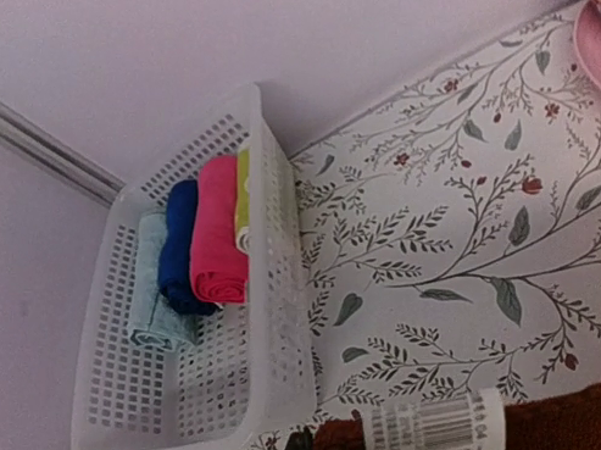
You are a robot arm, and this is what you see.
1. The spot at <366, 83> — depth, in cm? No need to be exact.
43 cm
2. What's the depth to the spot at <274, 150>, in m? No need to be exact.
0.40 m
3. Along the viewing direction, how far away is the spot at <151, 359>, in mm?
423 mm
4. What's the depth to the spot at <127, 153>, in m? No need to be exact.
0.49 m
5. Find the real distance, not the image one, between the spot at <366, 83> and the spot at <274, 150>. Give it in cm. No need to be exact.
13 cm
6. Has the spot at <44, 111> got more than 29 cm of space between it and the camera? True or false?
true
